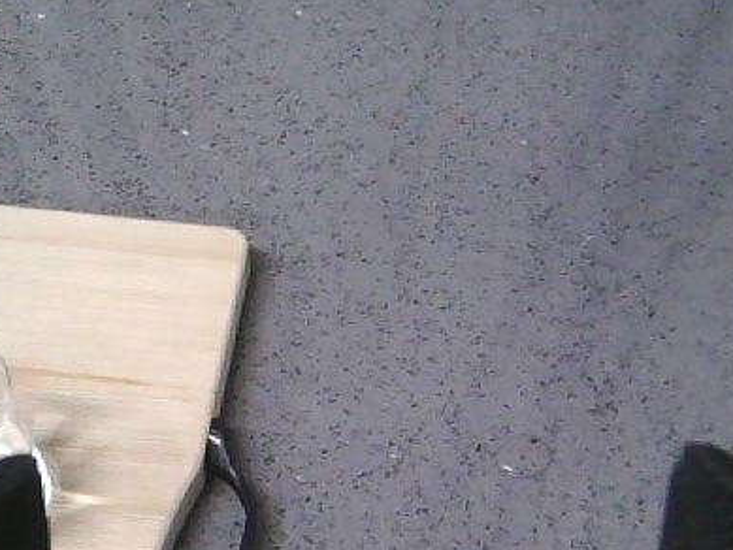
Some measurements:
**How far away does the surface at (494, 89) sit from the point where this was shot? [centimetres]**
44.4 centimetres

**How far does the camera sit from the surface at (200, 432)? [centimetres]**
30.5 centimetres

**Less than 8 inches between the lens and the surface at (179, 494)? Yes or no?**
no

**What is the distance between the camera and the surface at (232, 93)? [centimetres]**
43.3 centimetres

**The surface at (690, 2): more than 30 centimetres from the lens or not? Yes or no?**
yes

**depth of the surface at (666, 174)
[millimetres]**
414 millimetres

